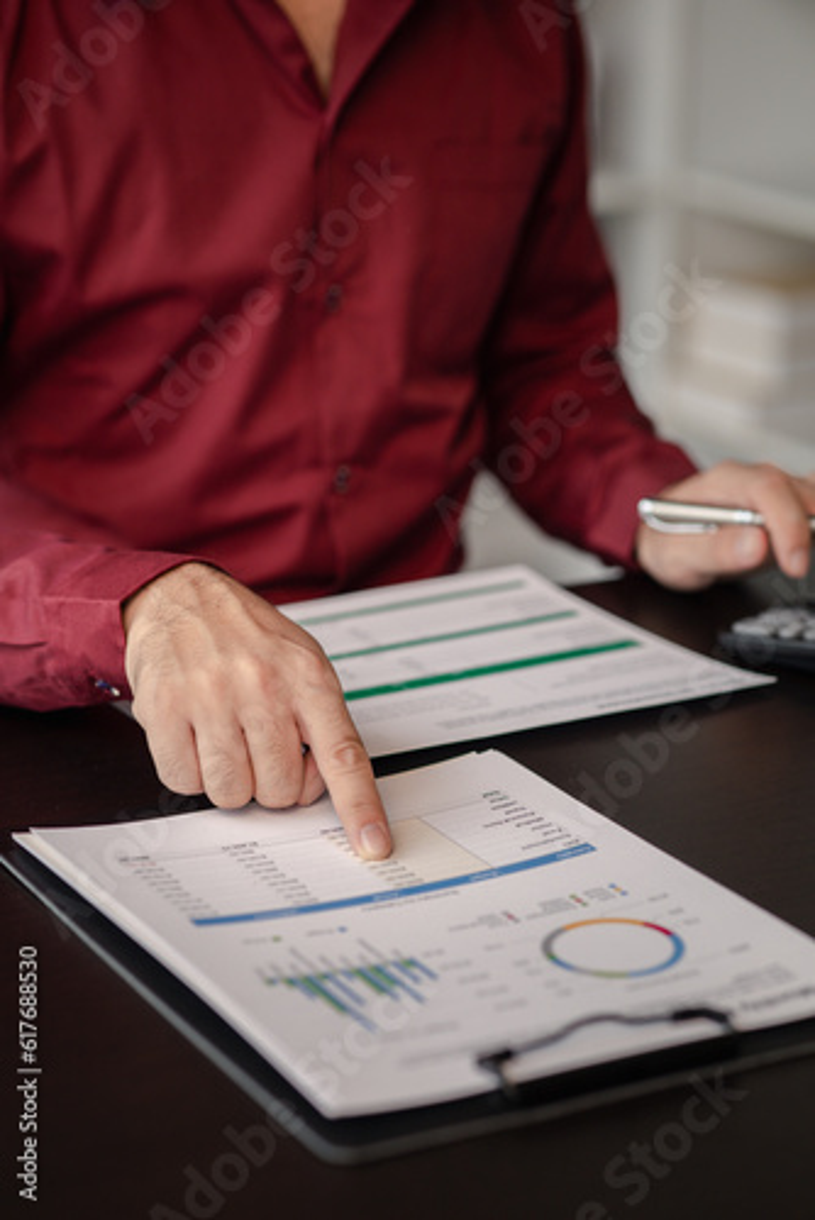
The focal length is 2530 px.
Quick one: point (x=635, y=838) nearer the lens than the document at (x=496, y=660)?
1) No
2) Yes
2
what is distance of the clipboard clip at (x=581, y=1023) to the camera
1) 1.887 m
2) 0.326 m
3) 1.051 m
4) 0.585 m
3
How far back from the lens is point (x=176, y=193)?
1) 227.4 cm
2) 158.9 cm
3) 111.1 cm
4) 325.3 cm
2
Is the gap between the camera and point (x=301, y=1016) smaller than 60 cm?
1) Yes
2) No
2
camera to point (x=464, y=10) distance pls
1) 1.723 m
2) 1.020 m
1
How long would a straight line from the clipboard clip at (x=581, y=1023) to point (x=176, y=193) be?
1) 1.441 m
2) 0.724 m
2
